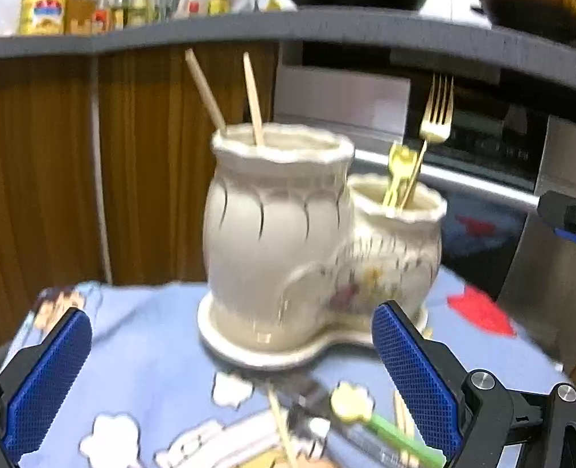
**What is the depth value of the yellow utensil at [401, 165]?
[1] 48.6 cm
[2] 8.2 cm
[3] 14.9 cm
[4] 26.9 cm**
[4]

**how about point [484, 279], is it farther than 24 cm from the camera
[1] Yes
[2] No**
[1]

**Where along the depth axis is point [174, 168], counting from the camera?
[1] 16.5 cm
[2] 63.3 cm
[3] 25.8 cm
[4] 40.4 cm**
[2]

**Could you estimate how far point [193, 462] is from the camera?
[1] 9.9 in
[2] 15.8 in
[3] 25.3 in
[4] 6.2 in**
[4]

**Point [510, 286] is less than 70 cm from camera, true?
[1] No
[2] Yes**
[2]

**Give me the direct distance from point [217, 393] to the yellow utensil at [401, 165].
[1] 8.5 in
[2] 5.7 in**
[1]

